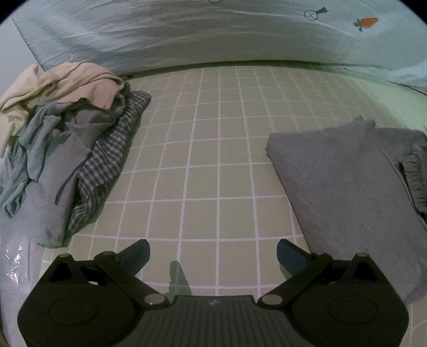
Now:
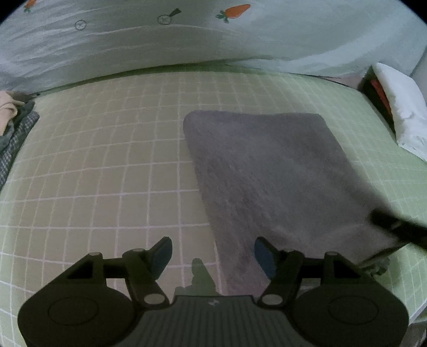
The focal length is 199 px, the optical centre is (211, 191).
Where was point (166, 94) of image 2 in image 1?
[321, 90]
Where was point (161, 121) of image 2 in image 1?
[338, 116]
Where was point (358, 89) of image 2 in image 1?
out of view
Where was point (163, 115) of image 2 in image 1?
[335, 111]
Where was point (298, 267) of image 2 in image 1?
on the gripper
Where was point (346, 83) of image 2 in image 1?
[425, 93]
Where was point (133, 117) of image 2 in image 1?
[307, 107]
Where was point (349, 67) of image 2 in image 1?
out of view
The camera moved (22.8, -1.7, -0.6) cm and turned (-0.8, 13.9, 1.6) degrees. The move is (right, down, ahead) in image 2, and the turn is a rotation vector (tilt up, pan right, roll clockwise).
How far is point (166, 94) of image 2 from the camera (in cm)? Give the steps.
In image 1: (321, 90)
Lens distortion: too large to triangulate
Depth by eye ~ 37.0 cm
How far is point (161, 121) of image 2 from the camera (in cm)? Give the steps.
In image 1: (338, 116)
Lens distortion: too large to triangulate
Depth by eye ~ 32.1 cm
